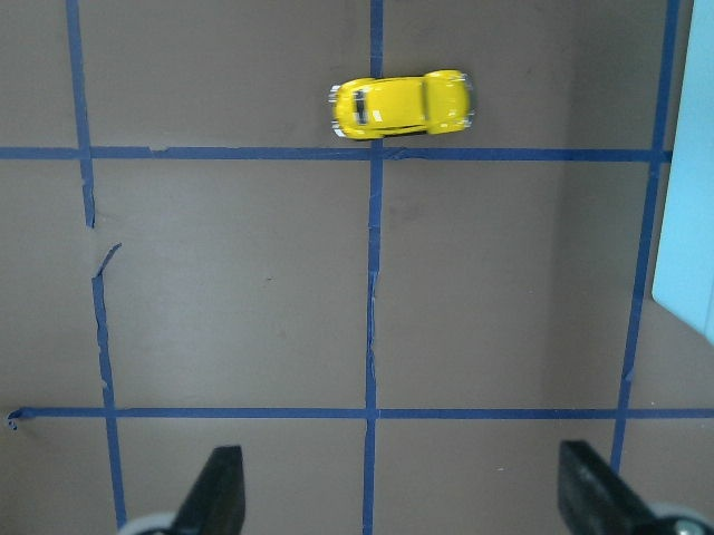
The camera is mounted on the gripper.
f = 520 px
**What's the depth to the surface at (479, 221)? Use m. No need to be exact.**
I'd say 0.45 m.

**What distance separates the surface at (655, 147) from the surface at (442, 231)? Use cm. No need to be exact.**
Straight line: 19 cm.

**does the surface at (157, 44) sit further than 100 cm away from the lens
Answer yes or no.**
no

